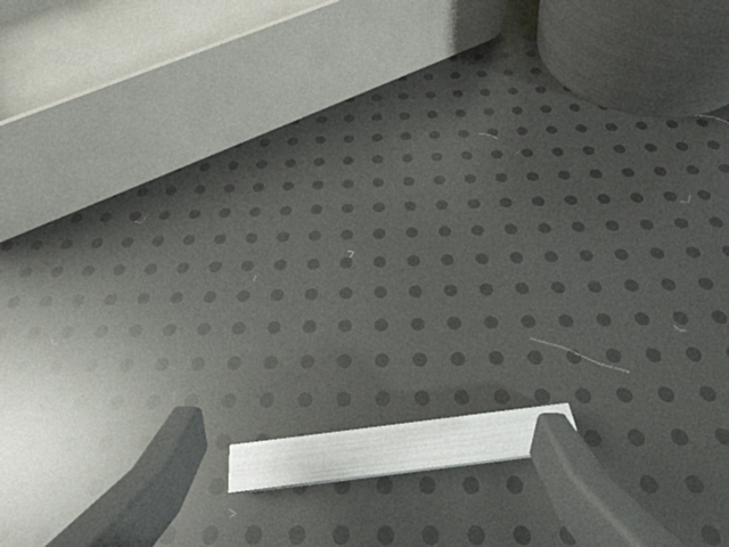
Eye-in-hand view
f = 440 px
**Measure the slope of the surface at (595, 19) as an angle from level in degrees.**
82 deg.

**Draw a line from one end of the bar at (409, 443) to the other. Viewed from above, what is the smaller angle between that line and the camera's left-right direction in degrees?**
6 deg.

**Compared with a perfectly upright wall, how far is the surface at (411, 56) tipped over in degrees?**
0 deg.

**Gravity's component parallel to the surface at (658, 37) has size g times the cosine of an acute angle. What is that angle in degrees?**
8 deg.

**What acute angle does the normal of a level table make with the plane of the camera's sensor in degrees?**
62 deg.

